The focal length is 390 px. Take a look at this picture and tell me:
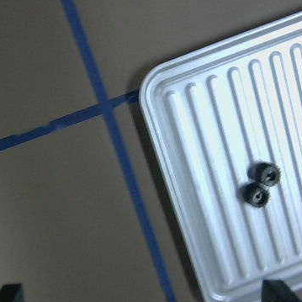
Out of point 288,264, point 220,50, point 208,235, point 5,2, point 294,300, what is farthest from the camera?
point 288,264

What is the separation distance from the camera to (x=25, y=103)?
1.066 feet

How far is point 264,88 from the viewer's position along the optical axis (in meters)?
0.364

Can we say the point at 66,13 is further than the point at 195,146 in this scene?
No

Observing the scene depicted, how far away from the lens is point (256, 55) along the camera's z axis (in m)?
0.355

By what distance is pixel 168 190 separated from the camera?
1.200ft

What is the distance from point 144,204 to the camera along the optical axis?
36.9 centimetres

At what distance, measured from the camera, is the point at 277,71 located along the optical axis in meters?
0.363

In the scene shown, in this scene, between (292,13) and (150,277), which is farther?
(150,277)

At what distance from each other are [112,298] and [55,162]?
15.1 cm

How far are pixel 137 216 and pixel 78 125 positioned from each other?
4.08 inches

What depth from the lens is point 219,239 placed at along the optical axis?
393 millimetres

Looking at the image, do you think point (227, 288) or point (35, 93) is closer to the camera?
point (35, 93)

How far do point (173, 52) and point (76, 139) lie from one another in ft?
0.369

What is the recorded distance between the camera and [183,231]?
1.230 ft

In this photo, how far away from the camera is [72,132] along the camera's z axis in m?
0.339

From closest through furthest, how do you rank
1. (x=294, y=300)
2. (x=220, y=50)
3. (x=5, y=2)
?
(x=294, y=300) < (x=5, y=2) < (x=220, y=50)

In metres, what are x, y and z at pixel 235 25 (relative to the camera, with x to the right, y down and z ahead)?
(0.073, -0.108, 0.346)

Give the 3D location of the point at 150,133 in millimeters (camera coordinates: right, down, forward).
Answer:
(-1, -16, 345)

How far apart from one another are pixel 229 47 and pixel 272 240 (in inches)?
7.73

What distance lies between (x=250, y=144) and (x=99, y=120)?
0.142m

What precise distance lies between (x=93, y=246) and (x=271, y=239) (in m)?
0.178

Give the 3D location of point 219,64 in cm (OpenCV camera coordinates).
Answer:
(6.0, -7.6, 35.0)
